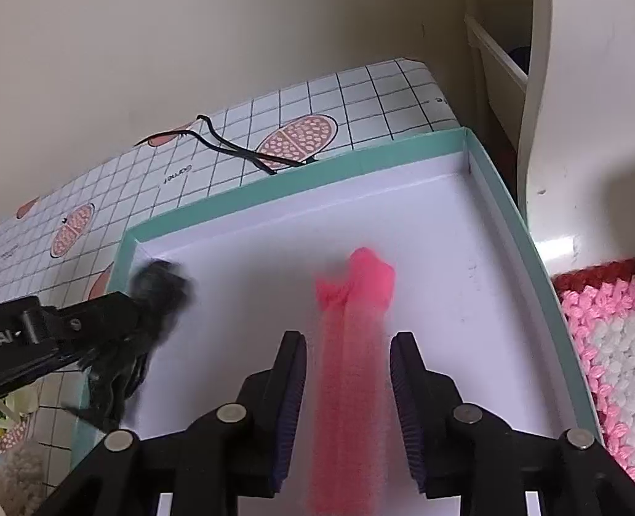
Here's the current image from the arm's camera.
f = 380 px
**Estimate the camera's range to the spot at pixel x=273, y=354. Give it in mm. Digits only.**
181

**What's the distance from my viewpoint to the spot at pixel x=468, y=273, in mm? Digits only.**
170

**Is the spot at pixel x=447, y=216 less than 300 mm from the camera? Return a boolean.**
True

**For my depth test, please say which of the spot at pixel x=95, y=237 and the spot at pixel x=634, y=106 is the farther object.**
spot at pixel x=95, y=237

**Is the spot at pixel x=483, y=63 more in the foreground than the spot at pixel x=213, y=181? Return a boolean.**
False

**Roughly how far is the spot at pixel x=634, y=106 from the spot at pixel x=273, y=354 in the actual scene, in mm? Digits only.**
212

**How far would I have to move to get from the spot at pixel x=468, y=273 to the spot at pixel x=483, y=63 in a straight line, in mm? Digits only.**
305

